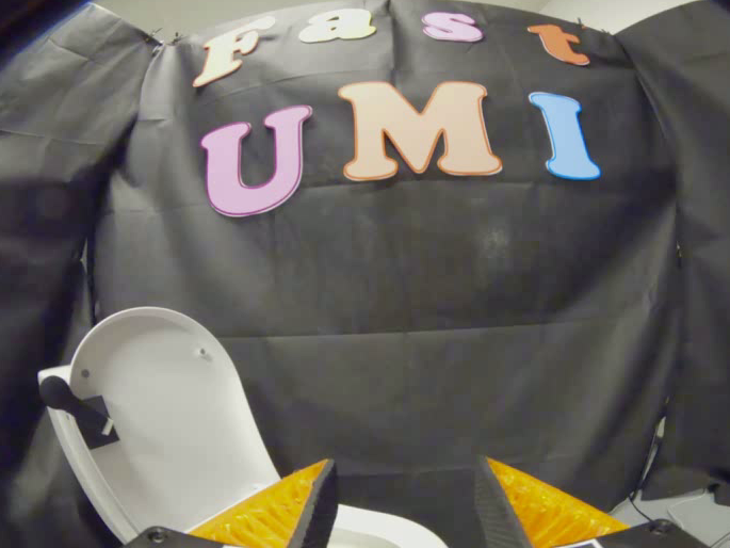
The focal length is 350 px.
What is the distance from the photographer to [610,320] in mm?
663

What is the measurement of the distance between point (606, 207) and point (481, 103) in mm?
406

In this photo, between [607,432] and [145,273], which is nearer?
[607,432]

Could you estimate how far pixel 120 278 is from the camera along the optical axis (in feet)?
2.507

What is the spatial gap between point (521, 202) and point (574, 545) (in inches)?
29.51

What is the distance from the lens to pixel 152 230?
0.783 meters

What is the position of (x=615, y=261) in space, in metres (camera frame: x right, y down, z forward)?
(0.584, -0.060, 0.676)

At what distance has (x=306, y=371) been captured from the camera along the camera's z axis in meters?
0.728

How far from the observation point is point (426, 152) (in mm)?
703

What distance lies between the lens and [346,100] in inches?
28.97

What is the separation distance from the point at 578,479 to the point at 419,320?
63.0cm

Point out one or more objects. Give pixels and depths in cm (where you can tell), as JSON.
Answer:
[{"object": "black cloth wall", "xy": [467, 286], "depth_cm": 70.6}, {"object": "lid", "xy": [168, 414]}]

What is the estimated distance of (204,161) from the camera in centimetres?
79.6

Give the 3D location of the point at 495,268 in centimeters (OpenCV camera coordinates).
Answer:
(27.0, -2.0, 69.9)

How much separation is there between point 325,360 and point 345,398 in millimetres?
104

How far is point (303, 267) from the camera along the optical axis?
748 mm
